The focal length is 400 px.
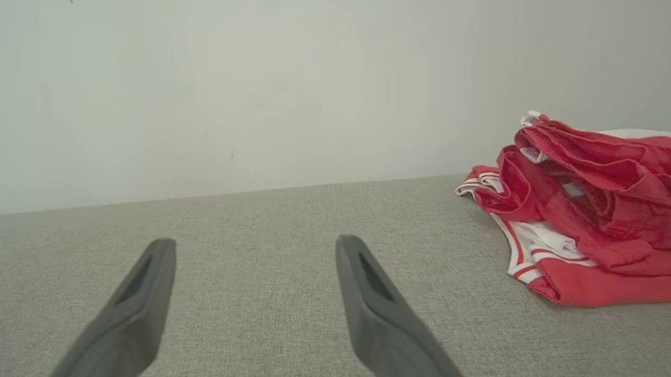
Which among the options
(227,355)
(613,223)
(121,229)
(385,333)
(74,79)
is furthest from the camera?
(74,79)

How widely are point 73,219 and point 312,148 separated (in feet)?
1.17

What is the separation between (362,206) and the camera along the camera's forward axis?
0.42m

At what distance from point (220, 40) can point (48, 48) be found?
10.15 inches

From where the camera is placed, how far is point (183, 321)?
249 mm

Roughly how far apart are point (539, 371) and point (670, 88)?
1.985 feet

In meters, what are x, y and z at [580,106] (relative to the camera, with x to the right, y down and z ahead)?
(0.347, -0.114, 0.648)

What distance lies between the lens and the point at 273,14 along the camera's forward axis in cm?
57.3

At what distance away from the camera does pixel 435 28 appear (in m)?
0.60

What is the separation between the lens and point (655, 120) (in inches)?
26.03

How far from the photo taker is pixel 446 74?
2.031 ft

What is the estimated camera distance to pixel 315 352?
0.755 ft

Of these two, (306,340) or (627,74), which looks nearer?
(306,340)

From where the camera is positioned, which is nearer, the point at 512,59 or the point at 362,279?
the point at 362,279

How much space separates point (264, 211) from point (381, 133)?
287 millimetres

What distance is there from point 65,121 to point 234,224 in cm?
41.3

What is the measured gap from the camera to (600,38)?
2.029ft

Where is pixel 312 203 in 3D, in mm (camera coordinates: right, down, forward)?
(-24, 16, 428)

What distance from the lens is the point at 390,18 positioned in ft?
1.93

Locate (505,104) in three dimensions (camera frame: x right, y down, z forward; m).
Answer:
(0.241, -0.118, 0.639)

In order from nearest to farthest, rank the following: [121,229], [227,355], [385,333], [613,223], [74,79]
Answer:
[385,333] < [227,355] < [613,223] < [121,229] < [74,79]

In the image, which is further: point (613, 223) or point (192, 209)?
point (192, 209)

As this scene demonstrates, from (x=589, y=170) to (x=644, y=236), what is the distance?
0.06 m
